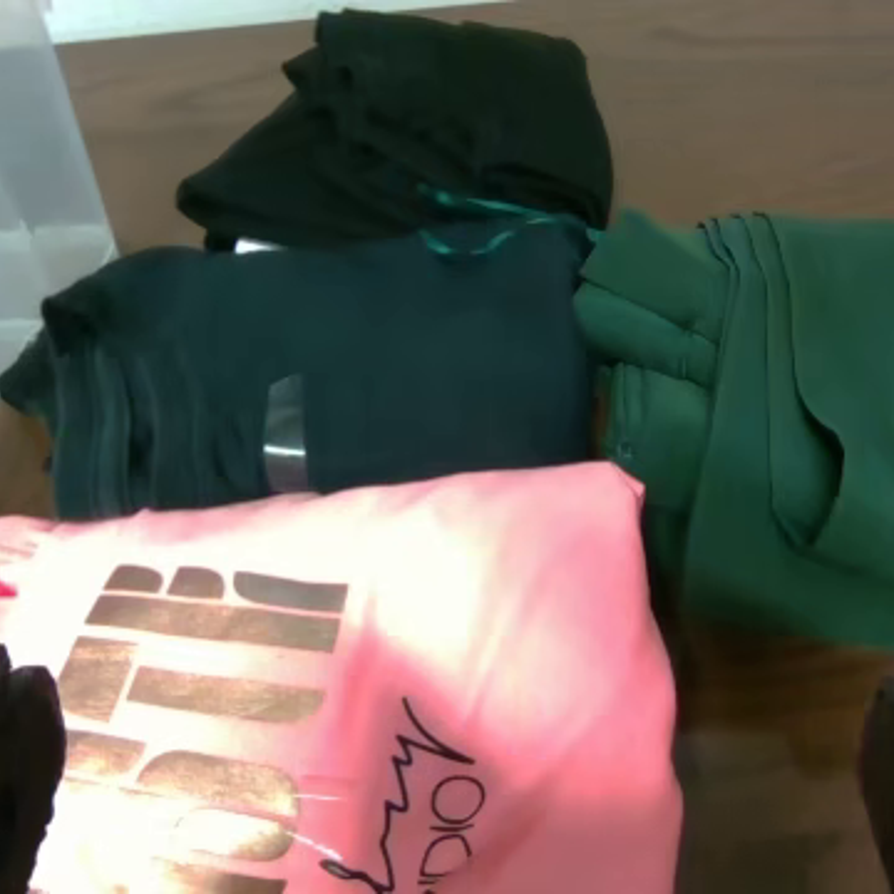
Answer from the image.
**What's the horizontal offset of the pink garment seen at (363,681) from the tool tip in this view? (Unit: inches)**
Probably 0.8 in to the left.

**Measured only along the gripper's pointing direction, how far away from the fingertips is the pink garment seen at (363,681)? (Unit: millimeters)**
Roughly 57 mm ahead of the tips.

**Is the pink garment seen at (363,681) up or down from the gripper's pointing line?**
Shift down.

